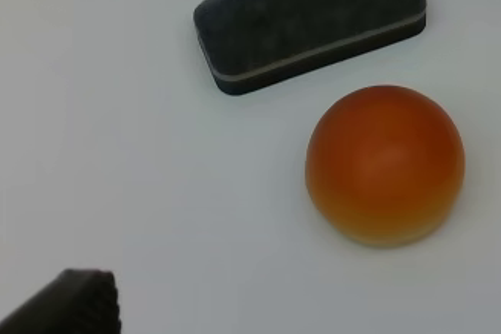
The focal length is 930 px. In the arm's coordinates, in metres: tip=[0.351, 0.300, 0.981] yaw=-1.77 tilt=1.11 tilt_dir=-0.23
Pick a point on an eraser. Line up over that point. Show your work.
Eraser: at (311, 19)
Going straight down, the gripper lands: below the image
Error right in the image: about -0.019 m
Error up in the image: about 0.233 m
Image right, in the arm's axes = (cos(yaw), sin(yaw)) = (cos(-1.77), sin(-1.77)) = (-0.198, -0.980)
Image up, in the arm's axes = (-sin(yaw), cos(yaw)) = (0.980, -0.198)
Move = error right * image right + error up * image up = -0.019 * (-0.198, -0.980) + 0.233 * (0.980, -0.198) = (0.232, -0.028) m
Goal = tip + move = (0.351, 0.300) + (0.232, -0.028) = (0.583, 0.272) m
Distance to move = sqrt(0.232^2 + (-0.028)^2) = 0.234 m
Lined up to begin with (within 0.02 m)? 0.234 >= 0.02, so no
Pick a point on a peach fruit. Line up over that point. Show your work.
Peach fruit: at (383, 163)
Going straight down, the gripper lands: below the image
Error right in the image: about 0.011 m
Error up in the image: about 0.137 m
Image right, in the arm's axes = (cos(yaw), sin(yaw)) = (cos(-1.77), sin(-1.77)) = (-0.198, -0.980)
Image up, in the arm's axes = (-sin(yaw), cos(yaw)) = (0.980, -0.198)
Move = error right * image right + error up * image up = 0.011 * (-0.198, -0.980) + 0.137 * (0.980, -0.198) = (0.132, -0.038) m
Goal = tip + move = (0.351, 0.300) + (0.132, -0.038) = (0.483, 0.262) m
Distance to move = sqrt(0.132^2 + (-0.038)^2) = 0.137 m
Lined up to begin with (within 0.02 m)? 0.137 >= 0.02, so no
